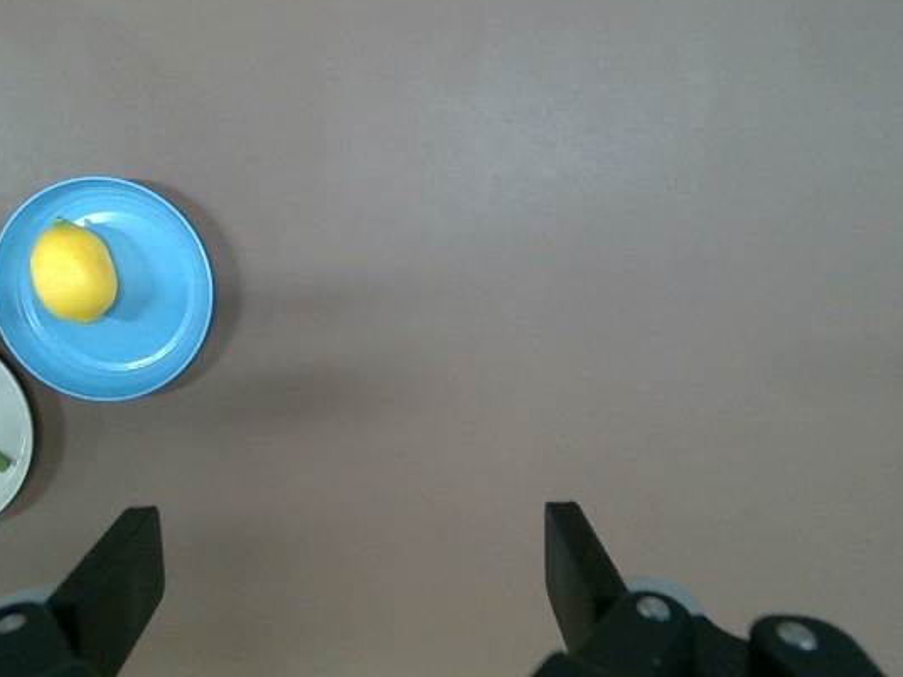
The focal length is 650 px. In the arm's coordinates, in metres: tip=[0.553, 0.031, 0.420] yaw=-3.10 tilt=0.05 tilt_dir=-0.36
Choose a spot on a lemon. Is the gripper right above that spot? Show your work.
Lemon: pixel (74, 273)
Going straight down, the gripper lands at: (402, 296)
Gap right in the image ≈ -0.265 m
Gap up in the image ≈ 0.027 m
Image right, in the arm's axes = (cos(yaw), sin(yaw)) = (cos(-3.10), sin(-3.10)) = (-0.999, -0.042)
Image up, in the arm's axes = (-sin(yaw), cos(yaw)) = (0.042, -0.999)
Move = gap right × image right + gap up × image up = -0.265 × (-0.999, -0.042) + 0.027 × (0.042, -0.999) = (0.266, -0.016) m
New position = tip + move = (0.553, 0.031) + (0.266, -0.016) = (0.819, 0.015) m
Length of the move = √(0.266² + (-0.016)²) = 0.266 m
Lined up (within 0.02 m)? 0.266 ≥ 0.02, so no
